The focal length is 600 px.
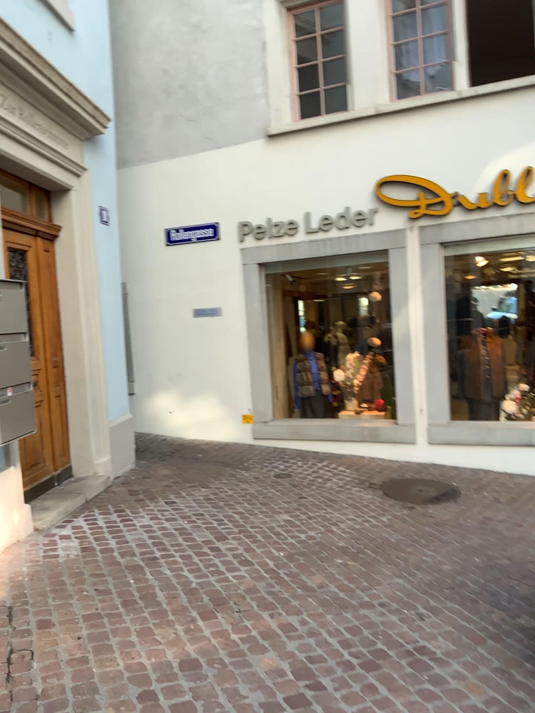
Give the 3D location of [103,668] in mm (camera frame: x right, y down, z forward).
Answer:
(-688, 1306, 2482)

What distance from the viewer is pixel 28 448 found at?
4555mm

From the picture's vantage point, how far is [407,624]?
3.01 meters

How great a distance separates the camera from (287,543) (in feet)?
13.3

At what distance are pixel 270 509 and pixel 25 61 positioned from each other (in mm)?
3712

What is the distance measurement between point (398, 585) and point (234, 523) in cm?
136

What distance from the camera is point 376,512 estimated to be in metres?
4.87

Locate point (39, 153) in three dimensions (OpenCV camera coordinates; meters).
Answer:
(-1.67, -1.47, 4.35)

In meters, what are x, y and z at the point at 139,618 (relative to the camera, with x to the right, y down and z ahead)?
(-0.63, 1.29, 2.91)

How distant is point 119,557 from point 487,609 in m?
2.14

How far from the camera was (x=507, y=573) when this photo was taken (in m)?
3.76

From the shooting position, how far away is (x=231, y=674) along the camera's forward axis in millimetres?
2494

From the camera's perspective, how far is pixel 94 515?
4.35 m

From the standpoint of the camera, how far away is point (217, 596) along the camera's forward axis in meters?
3.19

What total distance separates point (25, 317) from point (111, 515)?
1.63m

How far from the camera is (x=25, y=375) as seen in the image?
11.7ft

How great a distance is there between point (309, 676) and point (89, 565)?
158 centimetres
